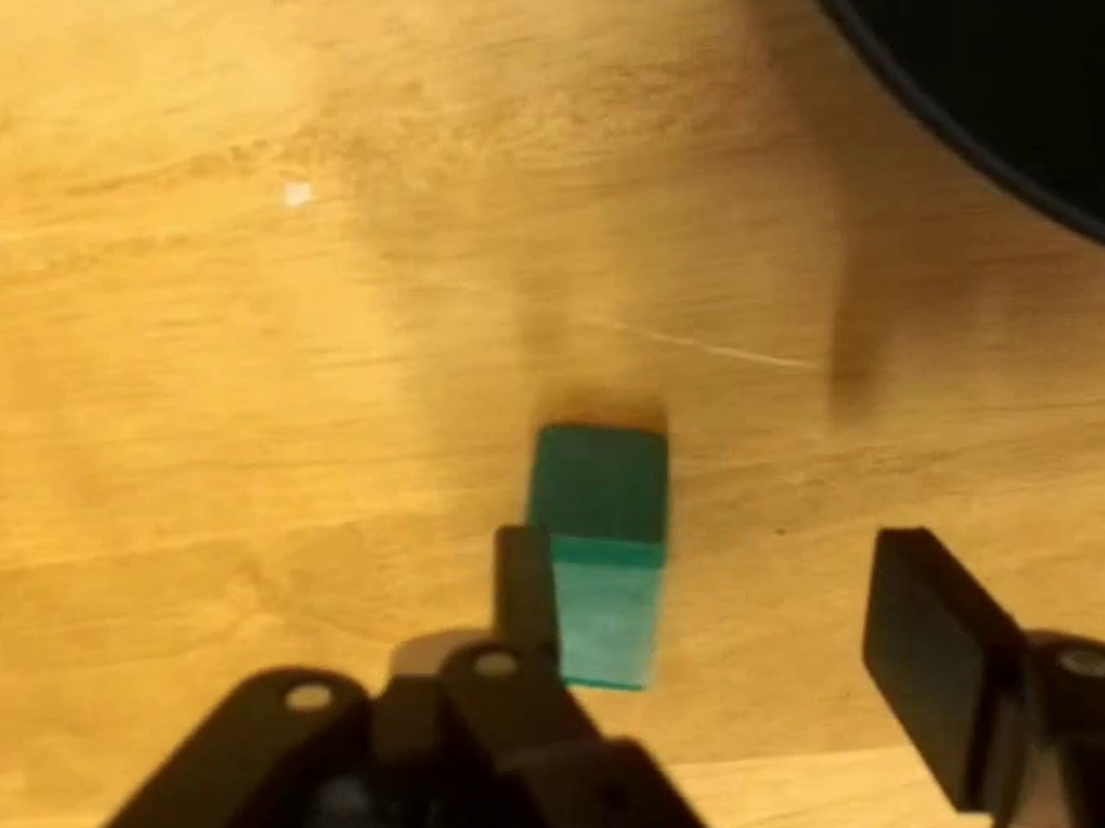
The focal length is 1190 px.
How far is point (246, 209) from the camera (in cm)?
20.5
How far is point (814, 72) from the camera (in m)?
0.180
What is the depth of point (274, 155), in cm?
19.9
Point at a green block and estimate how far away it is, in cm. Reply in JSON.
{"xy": [601, 467], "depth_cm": 21.0}
